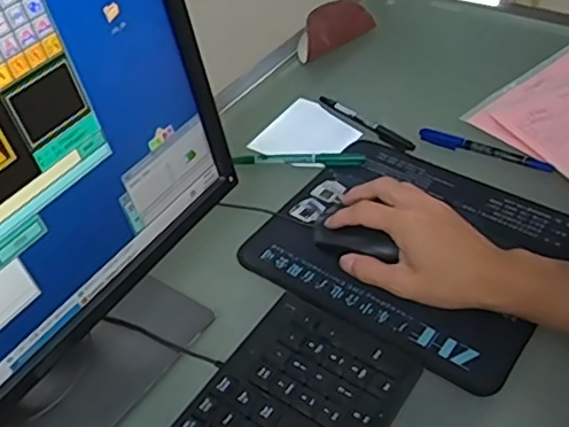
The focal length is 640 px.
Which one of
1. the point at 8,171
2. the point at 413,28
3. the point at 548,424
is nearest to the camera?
the point at 8,171

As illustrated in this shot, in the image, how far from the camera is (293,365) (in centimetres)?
47.3

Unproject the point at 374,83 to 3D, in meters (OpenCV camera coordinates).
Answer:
(0.141, -0.204, 1.001)

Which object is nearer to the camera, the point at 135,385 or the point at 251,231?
the point at 135,385

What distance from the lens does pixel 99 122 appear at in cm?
41.7

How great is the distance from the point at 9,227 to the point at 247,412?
0.650 feet

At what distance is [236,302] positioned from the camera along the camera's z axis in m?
0.544

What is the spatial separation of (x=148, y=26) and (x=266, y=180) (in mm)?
258

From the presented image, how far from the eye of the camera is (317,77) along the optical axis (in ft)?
2.733

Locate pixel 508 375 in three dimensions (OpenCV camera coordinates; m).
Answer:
(0.166, 0.121, 0.469)

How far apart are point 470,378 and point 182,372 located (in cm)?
21.8

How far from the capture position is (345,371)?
0.466 meters

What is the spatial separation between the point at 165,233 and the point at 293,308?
0.380 feet

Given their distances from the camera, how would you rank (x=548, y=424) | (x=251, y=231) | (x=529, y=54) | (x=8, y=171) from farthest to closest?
(x=529, y=54), (x=251, y=231), (x=548, y=424), (x=8, y=171)

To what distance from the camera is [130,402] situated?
0.491 metres

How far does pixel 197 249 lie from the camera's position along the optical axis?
595mm

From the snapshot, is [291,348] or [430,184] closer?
[291,348]

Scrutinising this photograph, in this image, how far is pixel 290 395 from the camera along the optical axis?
1.500 feet

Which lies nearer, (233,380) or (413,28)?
(233,380)

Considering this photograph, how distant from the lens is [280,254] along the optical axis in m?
0.585

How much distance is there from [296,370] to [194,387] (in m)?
0.081

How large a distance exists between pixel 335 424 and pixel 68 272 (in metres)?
0.206

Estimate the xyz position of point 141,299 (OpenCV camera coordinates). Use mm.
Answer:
(-120, 72, 551)
